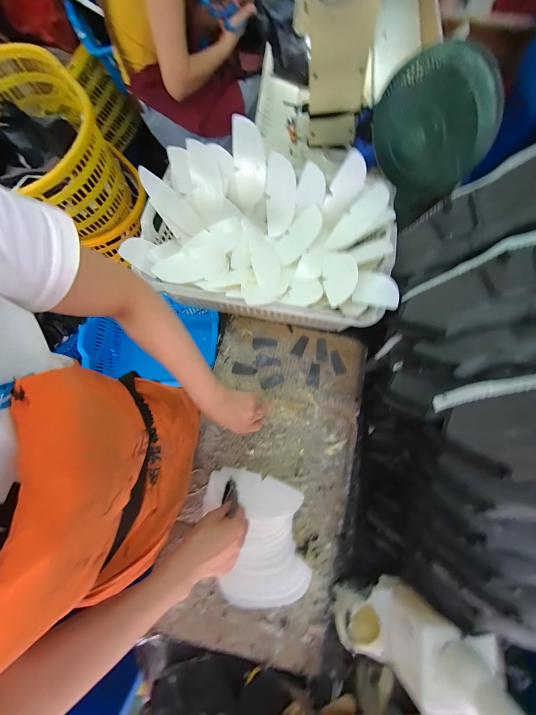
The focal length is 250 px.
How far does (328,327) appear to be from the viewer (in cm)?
58.3

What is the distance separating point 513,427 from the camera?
11.01 inches

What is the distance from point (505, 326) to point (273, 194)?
0.53m

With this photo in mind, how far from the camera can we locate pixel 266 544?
1.536 feet

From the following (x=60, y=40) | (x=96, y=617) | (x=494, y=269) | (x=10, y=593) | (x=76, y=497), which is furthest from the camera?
(x=60, y=40)

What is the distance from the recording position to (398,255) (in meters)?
0.52

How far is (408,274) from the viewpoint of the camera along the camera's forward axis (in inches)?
19.83

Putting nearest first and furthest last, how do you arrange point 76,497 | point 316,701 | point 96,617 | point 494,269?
1. point 76,497
2. point 96,617
3. point 494,269
4. point 316,701

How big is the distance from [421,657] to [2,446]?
0.58 meters

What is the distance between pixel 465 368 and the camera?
1.142 ft

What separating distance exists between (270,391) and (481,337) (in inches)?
14.61

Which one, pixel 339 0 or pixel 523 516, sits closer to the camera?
pixel 523 516

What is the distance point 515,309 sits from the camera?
33.4 centimetres

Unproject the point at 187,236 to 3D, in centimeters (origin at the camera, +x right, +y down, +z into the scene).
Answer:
(-18.1, -27.3, 56.9)

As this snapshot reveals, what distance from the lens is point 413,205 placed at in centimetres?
60.9

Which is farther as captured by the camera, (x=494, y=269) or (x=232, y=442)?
(x=232, y=442)

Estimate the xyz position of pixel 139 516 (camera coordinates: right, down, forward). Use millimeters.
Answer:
(-168, 207, 329)

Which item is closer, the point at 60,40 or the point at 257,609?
the point at 257,609

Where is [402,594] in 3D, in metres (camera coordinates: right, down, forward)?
(0.228, 0.401, 0.427)

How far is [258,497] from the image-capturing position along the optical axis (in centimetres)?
49.1

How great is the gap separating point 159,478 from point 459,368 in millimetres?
449

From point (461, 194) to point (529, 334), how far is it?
28.3cm

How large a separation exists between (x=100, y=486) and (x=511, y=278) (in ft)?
1.73
